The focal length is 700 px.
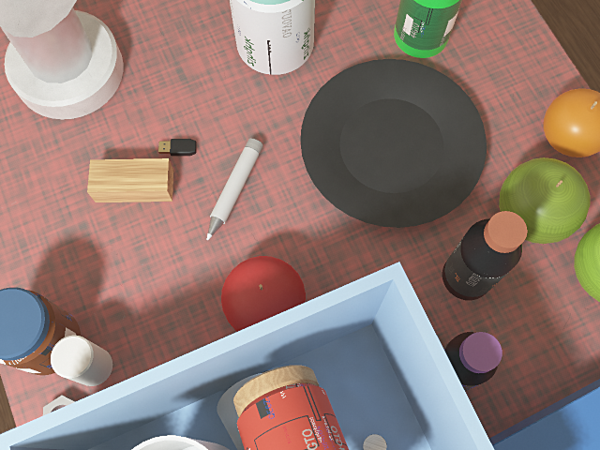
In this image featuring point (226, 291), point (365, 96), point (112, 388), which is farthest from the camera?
point (365, 96)

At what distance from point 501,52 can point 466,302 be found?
27.9 centimetres

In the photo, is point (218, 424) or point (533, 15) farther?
point (533, 15)

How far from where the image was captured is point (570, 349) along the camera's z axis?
2.123ft

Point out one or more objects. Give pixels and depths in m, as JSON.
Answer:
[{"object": "block", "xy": [130, 180], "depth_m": 0.673}, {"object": "plate", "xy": [393, 142], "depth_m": 0.712}]

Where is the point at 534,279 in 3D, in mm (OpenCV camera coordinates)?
(225, 52, 669)

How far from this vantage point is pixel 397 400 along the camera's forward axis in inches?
24.80

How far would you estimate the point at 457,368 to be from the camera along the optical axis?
557 mm

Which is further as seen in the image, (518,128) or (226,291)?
(518,128)

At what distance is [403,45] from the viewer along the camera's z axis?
2.436 ft

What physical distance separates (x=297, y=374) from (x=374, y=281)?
89 millimetres

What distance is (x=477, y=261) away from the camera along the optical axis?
56.7 cm

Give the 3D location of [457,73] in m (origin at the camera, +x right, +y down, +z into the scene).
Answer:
(0.167, -0.161, 0.742)

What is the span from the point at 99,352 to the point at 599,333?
455 mm

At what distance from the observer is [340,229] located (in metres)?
0.686

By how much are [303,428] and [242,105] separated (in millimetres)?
372

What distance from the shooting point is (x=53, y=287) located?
669 millimetres

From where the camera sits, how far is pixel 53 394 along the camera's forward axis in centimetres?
63.6
